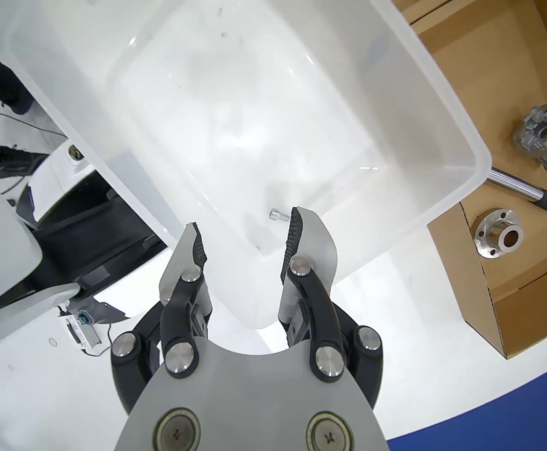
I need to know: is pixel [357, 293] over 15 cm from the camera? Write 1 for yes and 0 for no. 1
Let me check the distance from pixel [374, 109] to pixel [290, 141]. It's about 8.5 cm.
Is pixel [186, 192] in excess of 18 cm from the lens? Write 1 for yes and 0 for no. 1
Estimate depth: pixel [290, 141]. Close to 21.0 cm.
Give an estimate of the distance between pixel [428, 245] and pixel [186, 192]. It's about 28.3 cm.
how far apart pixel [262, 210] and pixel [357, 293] Roughly 15.4 cm.
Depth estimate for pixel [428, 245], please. Maybe 22.2 cm.
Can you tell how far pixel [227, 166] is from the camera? Looks like 22.4 cm.
